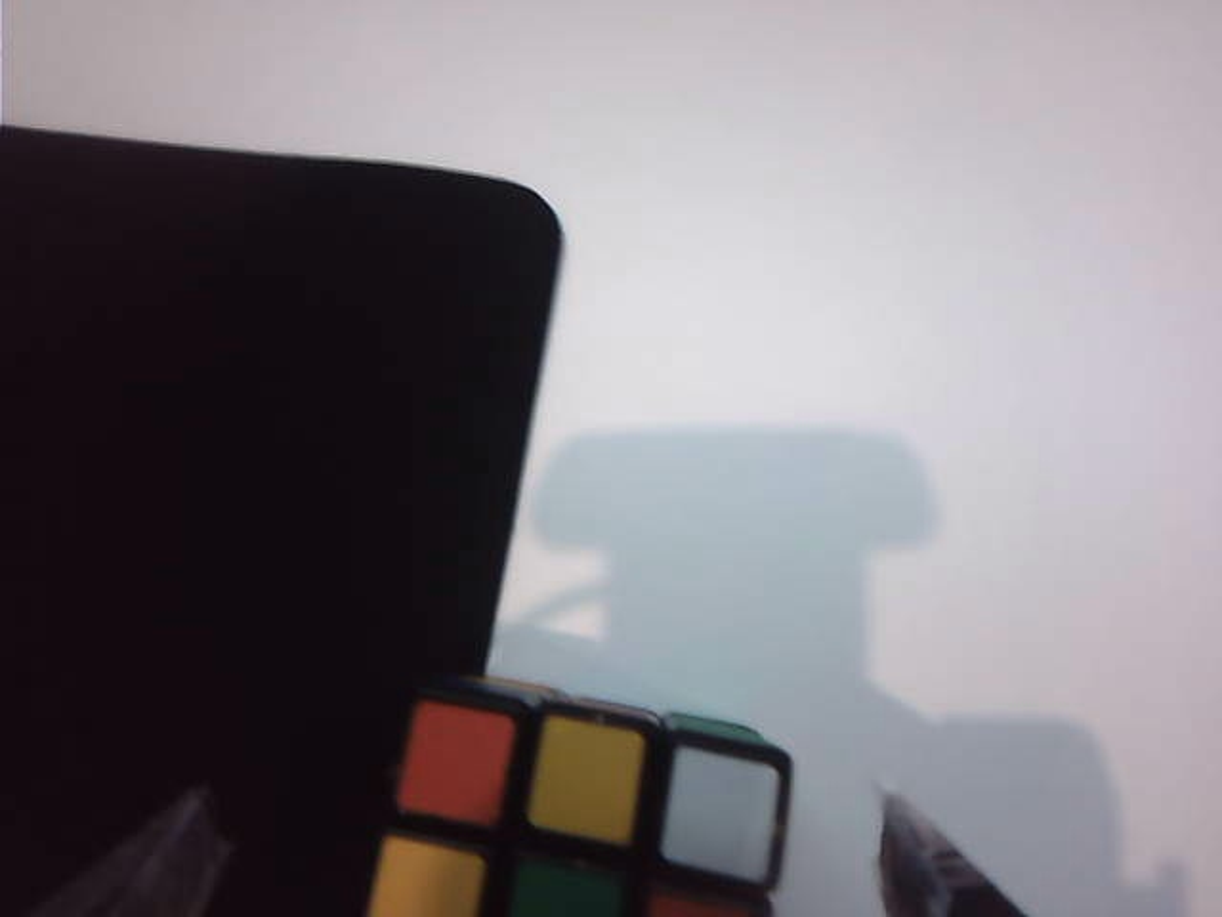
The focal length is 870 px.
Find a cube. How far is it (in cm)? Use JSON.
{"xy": [728, 778], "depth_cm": 12.7}
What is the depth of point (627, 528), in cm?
19.5
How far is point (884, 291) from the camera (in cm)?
20.6
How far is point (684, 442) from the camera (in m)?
0.199
